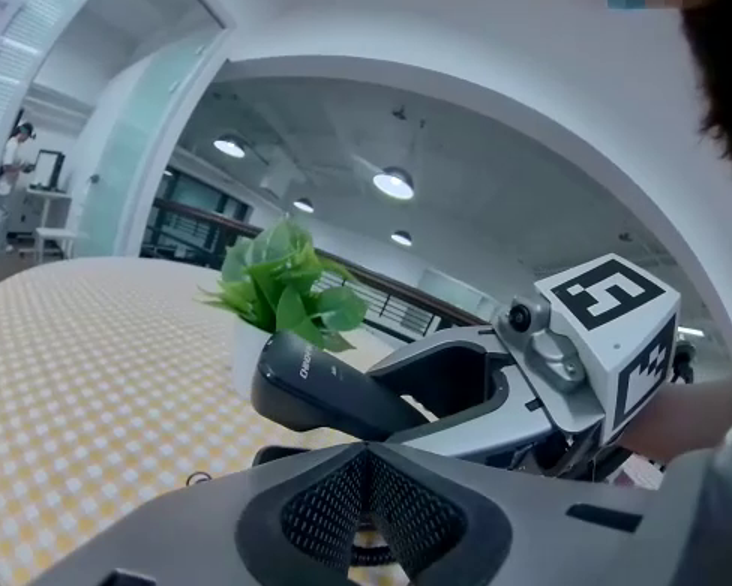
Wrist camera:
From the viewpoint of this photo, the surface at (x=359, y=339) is 686 millimeters away.
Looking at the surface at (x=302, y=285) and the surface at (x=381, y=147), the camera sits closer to the surface at (x=302, y=285).
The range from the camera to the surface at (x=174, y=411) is 160 millimeters.
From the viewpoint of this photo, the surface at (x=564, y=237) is 3511 millimeters away.
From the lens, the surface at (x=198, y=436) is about 148 millimeters away.
